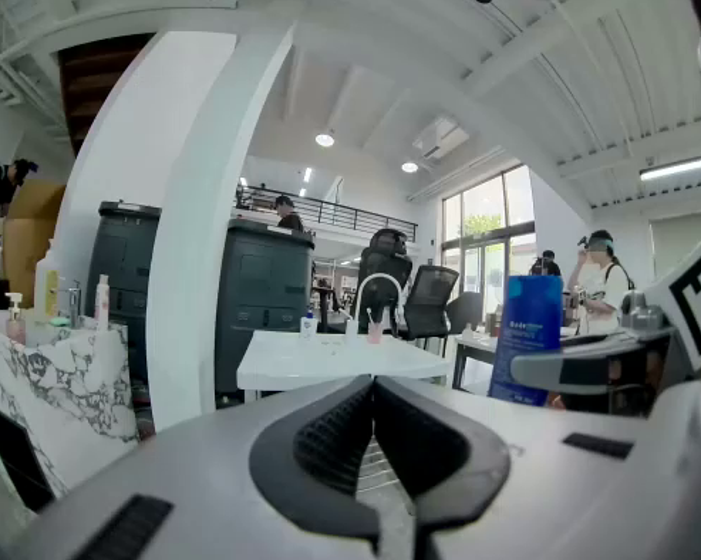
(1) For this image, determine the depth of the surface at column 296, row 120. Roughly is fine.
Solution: roughly 17 ft
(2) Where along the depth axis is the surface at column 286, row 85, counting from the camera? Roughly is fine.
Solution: roughly 13 ft
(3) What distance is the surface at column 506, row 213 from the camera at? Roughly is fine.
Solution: roughly 15 ft
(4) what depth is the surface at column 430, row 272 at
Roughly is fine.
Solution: roughly 5 ft
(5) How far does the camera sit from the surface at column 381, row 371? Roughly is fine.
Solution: roughly 2 ft
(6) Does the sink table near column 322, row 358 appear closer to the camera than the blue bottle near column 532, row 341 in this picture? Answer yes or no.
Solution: no
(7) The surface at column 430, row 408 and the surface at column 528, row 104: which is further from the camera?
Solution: the surface at column 528, row 104
